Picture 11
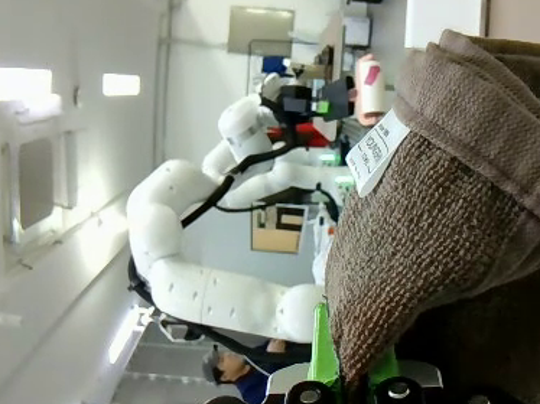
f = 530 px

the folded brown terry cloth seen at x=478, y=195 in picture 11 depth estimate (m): 0.11
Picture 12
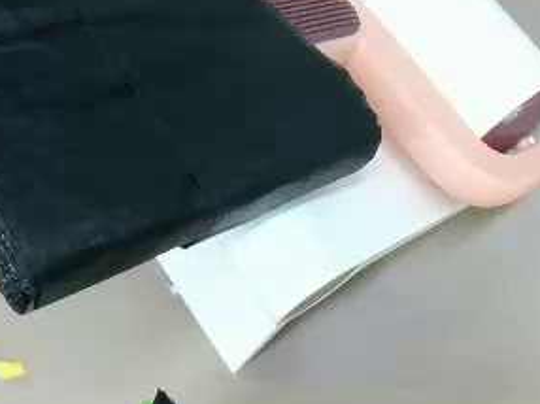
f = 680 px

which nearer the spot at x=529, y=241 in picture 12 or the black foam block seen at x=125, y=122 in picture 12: black foam block seen at x=125, y=122 in picture 12
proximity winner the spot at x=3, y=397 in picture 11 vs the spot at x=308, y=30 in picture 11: spot at x=3, y=397 in picture 11
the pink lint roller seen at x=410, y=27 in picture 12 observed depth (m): 0.18
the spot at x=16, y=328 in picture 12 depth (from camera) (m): 0.27
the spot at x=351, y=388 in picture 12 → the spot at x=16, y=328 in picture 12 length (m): 0.14
